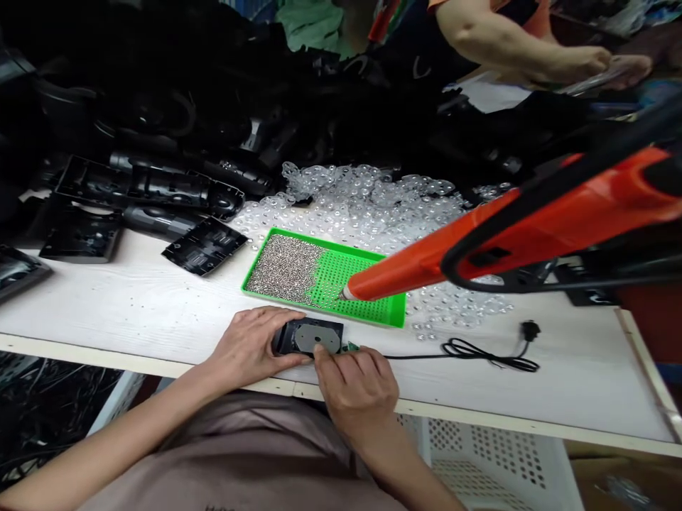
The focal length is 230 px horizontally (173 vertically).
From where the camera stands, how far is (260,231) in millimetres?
384

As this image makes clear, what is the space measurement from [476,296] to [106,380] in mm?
840

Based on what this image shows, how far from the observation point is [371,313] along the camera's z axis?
37.8cm

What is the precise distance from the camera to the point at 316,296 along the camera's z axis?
35.3 cm

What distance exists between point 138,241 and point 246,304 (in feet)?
0.728

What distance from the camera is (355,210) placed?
1.498ft

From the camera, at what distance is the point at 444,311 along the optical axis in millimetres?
432

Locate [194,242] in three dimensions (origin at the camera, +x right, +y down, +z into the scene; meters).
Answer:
(-0.226, -0.028, 0.313)

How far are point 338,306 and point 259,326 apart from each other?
0.136 m

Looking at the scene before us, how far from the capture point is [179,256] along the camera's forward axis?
0.301 m

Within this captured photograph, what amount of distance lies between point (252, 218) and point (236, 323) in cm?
23.0

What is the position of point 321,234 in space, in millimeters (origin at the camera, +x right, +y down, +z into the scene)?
(-38, -52, 428)

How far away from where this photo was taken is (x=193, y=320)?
0.281m

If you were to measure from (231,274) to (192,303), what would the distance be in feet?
0.260

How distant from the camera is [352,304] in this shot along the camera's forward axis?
374 mm

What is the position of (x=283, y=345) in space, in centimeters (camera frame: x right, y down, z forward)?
(-7.6, 15.6, 28.4)

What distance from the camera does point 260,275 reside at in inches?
12.87
